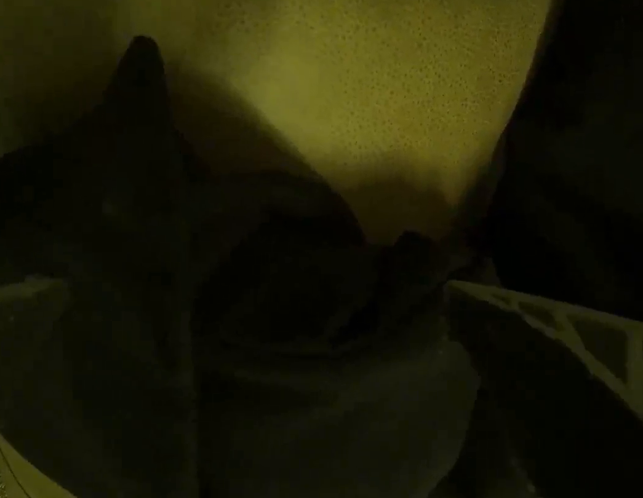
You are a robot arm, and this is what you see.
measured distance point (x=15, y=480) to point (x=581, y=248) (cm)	45.0
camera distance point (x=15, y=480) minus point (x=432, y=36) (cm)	27.7
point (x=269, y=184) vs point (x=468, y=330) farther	point (x=269, y=184)
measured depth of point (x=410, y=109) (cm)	20.3
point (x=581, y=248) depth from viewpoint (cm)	25.7
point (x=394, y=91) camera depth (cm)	19.4
